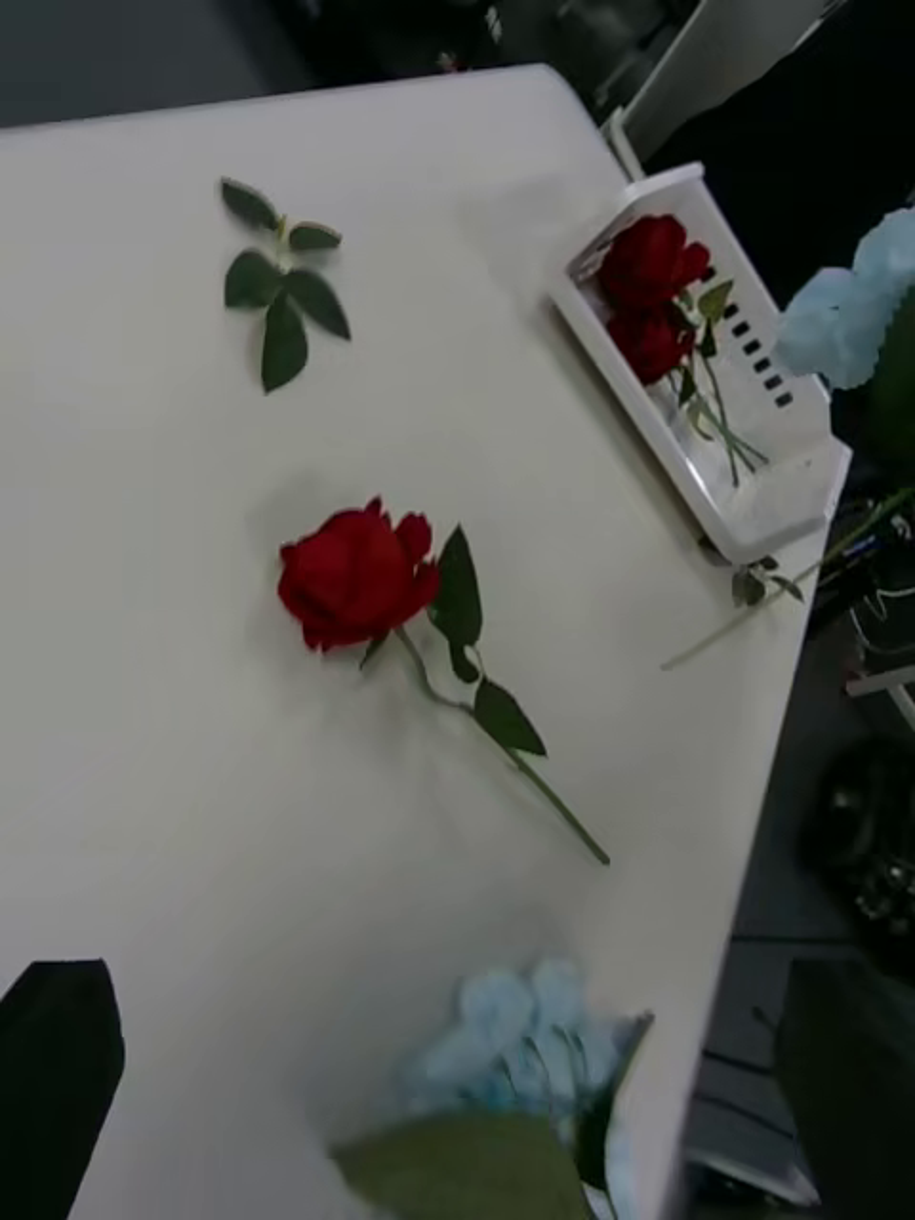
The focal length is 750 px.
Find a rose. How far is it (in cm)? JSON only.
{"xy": [649, 345], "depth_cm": 72.5}
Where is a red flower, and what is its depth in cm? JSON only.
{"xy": [353, 578], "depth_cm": 39.7}
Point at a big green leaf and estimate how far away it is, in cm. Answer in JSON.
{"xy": [447, 1167], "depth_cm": 31.8}
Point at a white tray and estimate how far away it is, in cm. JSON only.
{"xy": [805, 471], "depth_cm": 84.3}
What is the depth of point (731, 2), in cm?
111.8
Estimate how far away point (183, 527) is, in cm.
40.1
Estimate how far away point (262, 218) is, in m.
0.508
